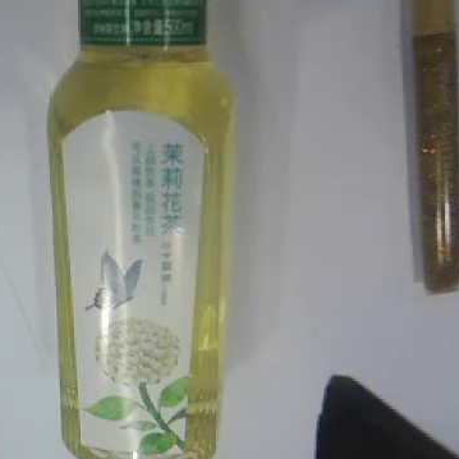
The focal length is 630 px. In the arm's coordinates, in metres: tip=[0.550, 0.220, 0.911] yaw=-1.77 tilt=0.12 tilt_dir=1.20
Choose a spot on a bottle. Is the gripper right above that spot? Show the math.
Bottle: pixel (141, 110)
Spot straight below the gripper: (177, 267)
Offset right in the picture ≈ -0.012 m
Offset up in the picture ≈ 0.048 m
Picture right, in the arm's axes = (cos(yaw), sin(yaw)) = (cos(-1.77), sin(-1.77)) = (-0.198, -0.980)
Picture up, in the arm's axes = (-sin(yaw), cos(yaw)) = (0.980, -0.198)
Move = offset right × picture right + offset up × picture up = -0.012 × (-0.198, -0.980) + 0.048 × (0.980, -0.198) = (0.049, 0.002) m
Goal = tip + move = (0.550, 0.220) + (0.049, 0.002) = (0.599, 0.222) m
Length of the move = √(0.049² + 0.002²) = 0.049 m
Lined up (within 0.02 m)? 0.049 ≥ 0.02, so no
